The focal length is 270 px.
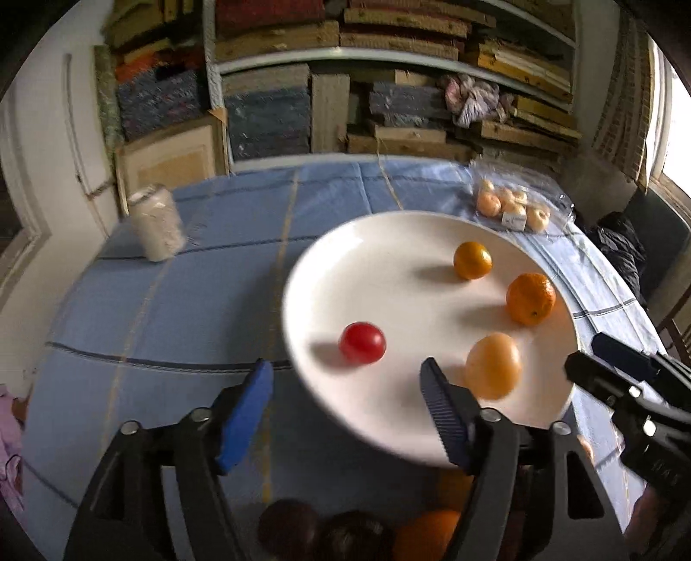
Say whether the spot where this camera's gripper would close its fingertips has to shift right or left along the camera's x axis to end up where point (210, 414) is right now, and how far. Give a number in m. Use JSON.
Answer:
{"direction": "left", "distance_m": 0.043}

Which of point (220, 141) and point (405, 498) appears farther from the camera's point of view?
point (220, 141)

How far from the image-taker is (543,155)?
3.327 feet

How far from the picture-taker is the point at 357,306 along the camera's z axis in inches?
9.05

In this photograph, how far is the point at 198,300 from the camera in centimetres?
24.0

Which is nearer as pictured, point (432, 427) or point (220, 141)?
point (432, 427)

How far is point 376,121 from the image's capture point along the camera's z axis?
3.421ft

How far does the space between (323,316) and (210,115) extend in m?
1.181

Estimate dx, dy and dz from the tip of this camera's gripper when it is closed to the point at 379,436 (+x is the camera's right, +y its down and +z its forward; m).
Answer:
(0.018, 0.041, -0.004)

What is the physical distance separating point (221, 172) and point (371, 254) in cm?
108.7

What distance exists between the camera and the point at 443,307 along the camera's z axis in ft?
0.751

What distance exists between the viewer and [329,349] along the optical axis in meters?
0.193

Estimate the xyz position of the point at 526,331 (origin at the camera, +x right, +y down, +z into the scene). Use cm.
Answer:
(16.8, 3.5, 20.6)

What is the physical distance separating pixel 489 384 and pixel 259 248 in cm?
27.1

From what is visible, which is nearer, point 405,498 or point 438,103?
point 405,498

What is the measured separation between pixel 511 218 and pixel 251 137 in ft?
3.817

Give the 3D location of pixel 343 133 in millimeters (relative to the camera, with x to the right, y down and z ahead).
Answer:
(-14, -760, 1092)

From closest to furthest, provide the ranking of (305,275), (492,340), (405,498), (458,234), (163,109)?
1. (405,498)
2. (492,340)
3. (305,275)
4. (458,234)
5. (163,109)

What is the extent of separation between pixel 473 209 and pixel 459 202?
1.13 inches

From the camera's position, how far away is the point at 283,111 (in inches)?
38.02

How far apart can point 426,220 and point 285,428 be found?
0.825 ft

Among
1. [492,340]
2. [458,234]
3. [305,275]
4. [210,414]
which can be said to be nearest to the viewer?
[210,414]

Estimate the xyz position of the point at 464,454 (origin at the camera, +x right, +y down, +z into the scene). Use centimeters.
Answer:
(3.5, 4.8, 6.3)

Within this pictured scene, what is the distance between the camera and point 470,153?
1.122 m

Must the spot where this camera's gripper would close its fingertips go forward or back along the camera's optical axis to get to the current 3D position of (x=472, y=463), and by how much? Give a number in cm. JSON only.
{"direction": "back", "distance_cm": 7.2}

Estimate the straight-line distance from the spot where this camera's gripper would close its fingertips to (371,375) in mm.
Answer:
61

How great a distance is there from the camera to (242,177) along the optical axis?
1.490ft
